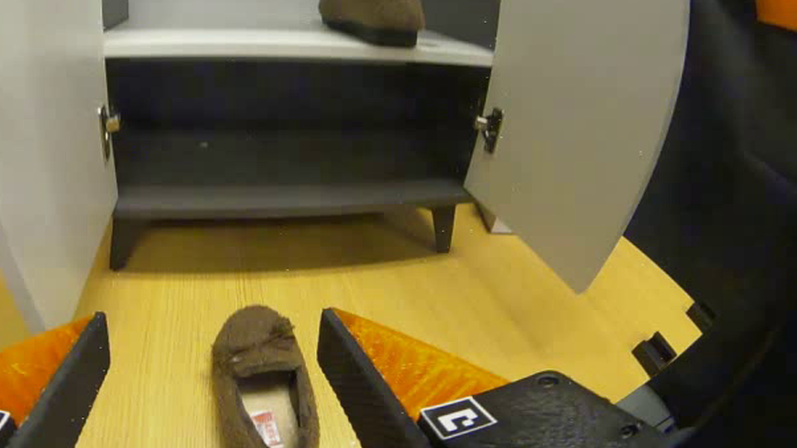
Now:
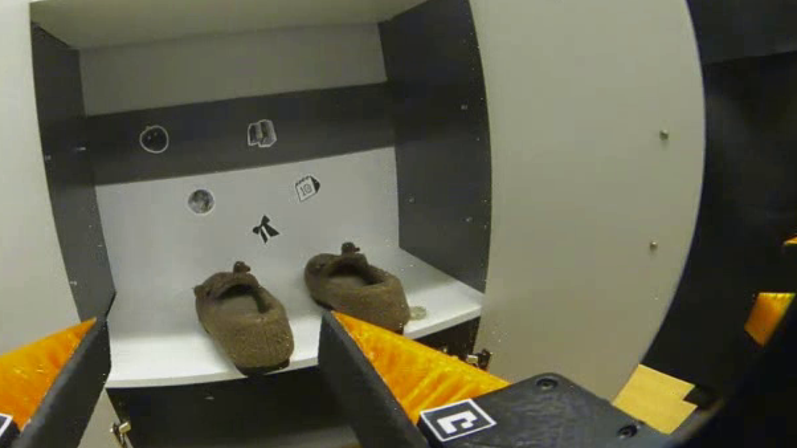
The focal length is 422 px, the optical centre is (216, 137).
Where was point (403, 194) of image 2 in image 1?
out of view
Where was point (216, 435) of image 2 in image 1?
[206, 157]
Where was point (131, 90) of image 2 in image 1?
out of view
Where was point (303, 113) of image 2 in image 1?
out of view
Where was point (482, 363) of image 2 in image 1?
[485, 108]
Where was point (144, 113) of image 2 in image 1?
out of view
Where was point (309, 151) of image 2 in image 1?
out of view
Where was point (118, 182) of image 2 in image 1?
out of view
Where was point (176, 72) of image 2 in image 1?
out of view
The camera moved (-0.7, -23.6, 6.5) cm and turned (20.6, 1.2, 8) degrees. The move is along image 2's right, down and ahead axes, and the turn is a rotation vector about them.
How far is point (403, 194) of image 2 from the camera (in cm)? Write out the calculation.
Match in image 1: out of view, so can't triangulate
Depth ≈ 64.0 cm
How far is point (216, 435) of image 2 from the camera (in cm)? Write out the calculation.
Match in image 1: (206, 157)
Lens distortion: too large to triangulate
Depth ≈ 44.3 cm
